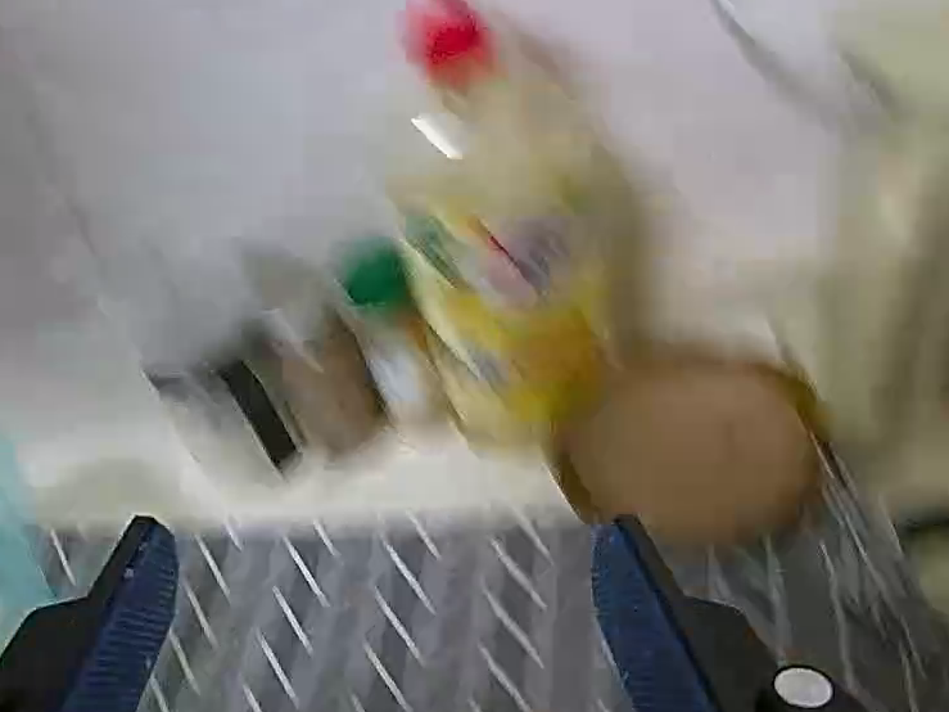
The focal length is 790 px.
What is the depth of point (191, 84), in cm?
42.8
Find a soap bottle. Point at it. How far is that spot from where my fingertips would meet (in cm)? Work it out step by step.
Where the fingertips would meet: at (392, 552), depth ~ 12.9 cm
Soap bottle: at (496, 176), depth ~ 34.0 cm
Forward = object depth - fingertip depth = 34.0 - 12.9 = 21.1 cm
Right of the fingertips ~ 4.7 cm
Down from the fingertips ~ -10.6 cm
Straight-line distance = sqrt(forward**2 + right**2 + down**2) = sqrt(21.1**2 + 4.7**2 + (-10.6)**2) = 24.1 cm
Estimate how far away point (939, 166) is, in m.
0.220
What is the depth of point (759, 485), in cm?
35.0
